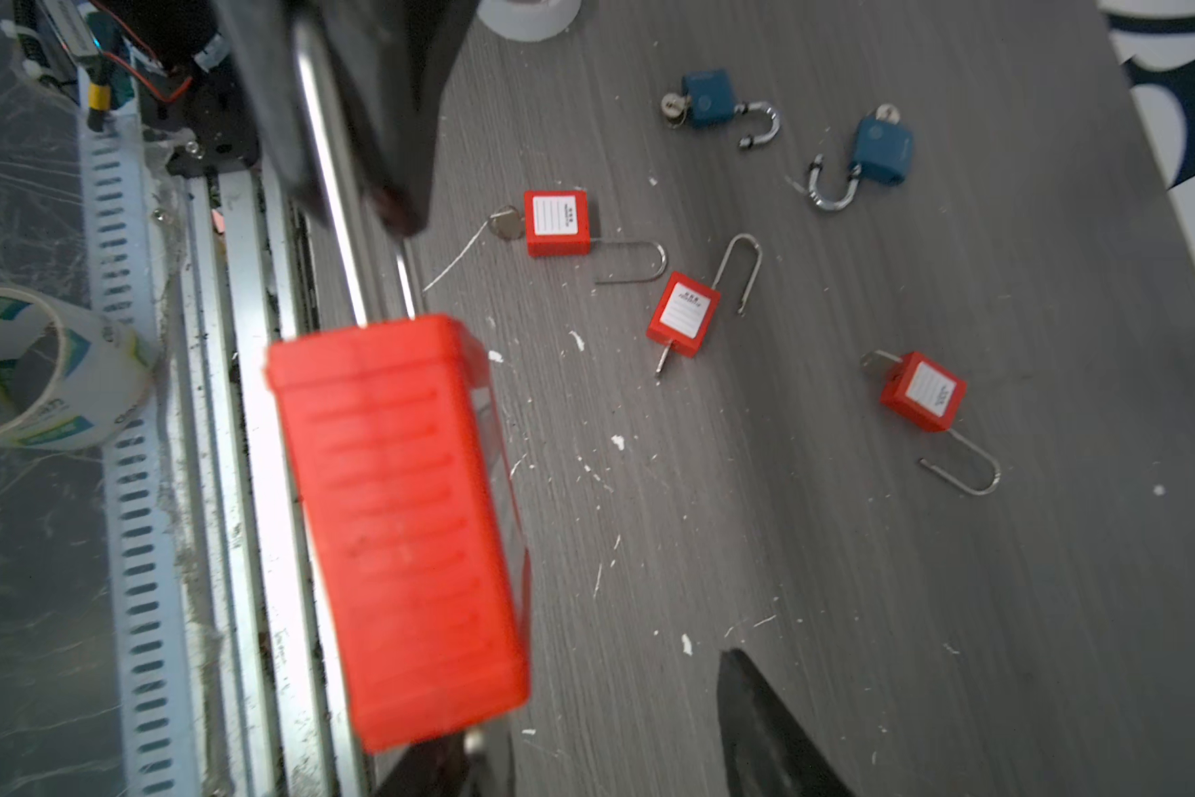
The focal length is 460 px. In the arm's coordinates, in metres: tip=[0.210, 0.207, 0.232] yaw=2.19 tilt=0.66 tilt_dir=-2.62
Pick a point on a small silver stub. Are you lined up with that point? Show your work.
Small silver stub: pixel (475, 740)
Spot straight below the gripper: (586, 555)
Gap right in the image ≈ -0.024 m
Gap up in the image ≈ -0.004 m
Image right, in the arm's axes = (cos(yaw), sin(yaw)) = (cos(2.19), sin(2.19)) = (-0.580, 0.814)
Image up, in the arm's axes = (-sin(yaw), cos(yaw)) = (-0.814, -0.580)
Move = gap right * image right + gap up * image up = -0.024 * (-0.580, 0.814) + (-0.004) * (-0.814, -0.580) = (0.017, -0.017) m
Goal = tip + move = (0.210, 0.207) + (0.017, -0.017) = (0.227, 0.190) m
Distance to move = sqrt(0.017^2 + (-0.017)^2) = 0.024 m
Lined up (within 0.02 m)? 0.024 >= 0.02, so no
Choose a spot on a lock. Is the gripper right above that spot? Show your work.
Lock: pixel (407, 528)
Spot straight below the gripper: (586, 555)
Gap right in the image ≈ -0.026 m
Gap up in the image ≈ 0.029 m
Image right, in the arm's axes = (cos(yaw), sin(yaw)) = (cos(2.19), sin(2.19)) = (-0.580, 0.814)
Image up, in the arm's axes = (-sin(yaw), cos(yaw)) = (-0.814, -0.580)
Move = gap right * image right + gap up * image up = -0.026 * (-0.580, 0.814) + 0.029 * (-0.814, -0.580) = (-0.009, -0.038) m
Goal = tip + move = (0.210, 0.207) + (-0.009, -0.038) = (0.201, 0.169) m
Distance to move = sqrt((-0.009)^2 + (-0.038)^2) = 0.039 m
Lined up (within 0.02 m)? 0.039 >= 0.02, so no
